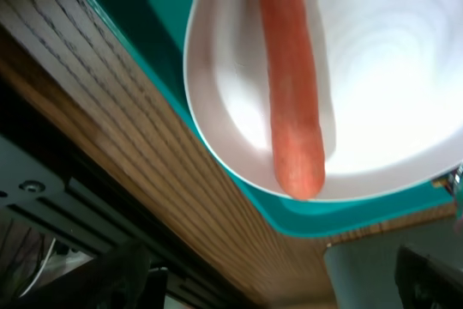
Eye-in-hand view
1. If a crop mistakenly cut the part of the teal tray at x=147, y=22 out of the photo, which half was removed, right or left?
left
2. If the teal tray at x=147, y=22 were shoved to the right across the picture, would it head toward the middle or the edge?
the middle
